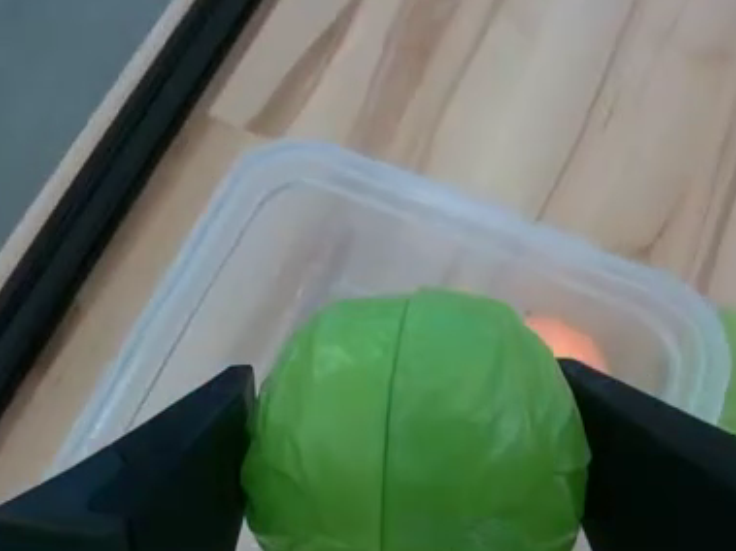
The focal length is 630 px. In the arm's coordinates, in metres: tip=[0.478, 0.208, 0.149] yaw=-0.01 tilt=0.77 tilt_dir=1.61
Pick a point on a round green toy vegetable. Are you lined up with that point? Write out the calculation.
Round green toy vegetable: at (416, 451)
Spot straight below the gripper: (400, 391)
Error right in the image ≈ 0.000 m
Error up in the image ≈ -0.015 m
Image right, in the arm's axes = (cos(yaw), sin(yaw)) = (cos(-0.01), sin(-0.01)) = (1.000, -0.010)
Image up, in the arm's axes = (-sin(yaw), cos(yaw)) = (0.010, 1.000)
Move = error right * image right + error up * image up = 0.000 * (1.000, -0.010) + (-0.015) * (0.010, 1.000) = (0.000, -0.015) m
Target = tip + move = (0.478, 0.208) + (0.000, -0.015) = (0.478, 0.193) m
Distance to move = sqrt(0.000^2 + (-0.015)^2) = 0.015 m
Lined up (within 0.02 m)? 0.015 < 0.02, so yes
